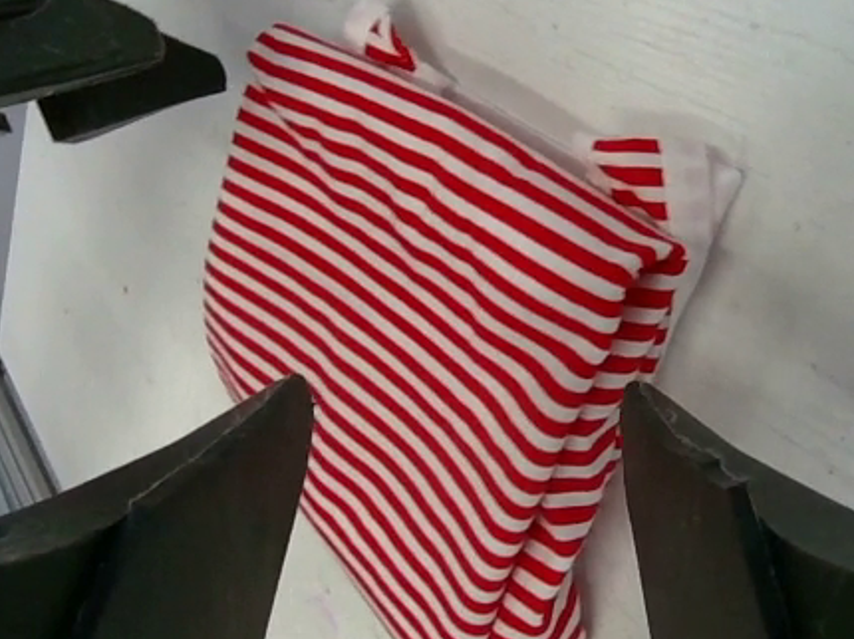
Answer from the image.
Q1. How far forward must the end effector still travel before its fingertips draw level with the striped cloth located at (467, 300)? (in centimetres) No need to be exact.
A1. 7cm

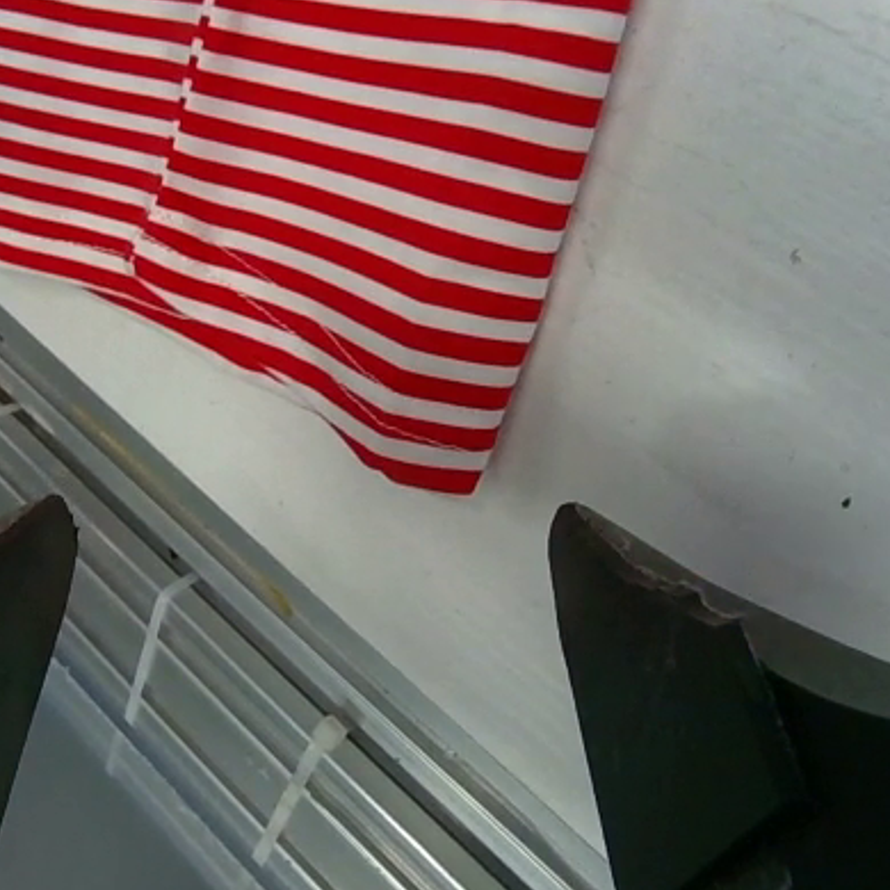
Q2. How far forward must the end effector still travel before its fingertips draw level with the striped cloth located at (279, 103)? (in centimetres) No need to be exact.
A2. 10cm

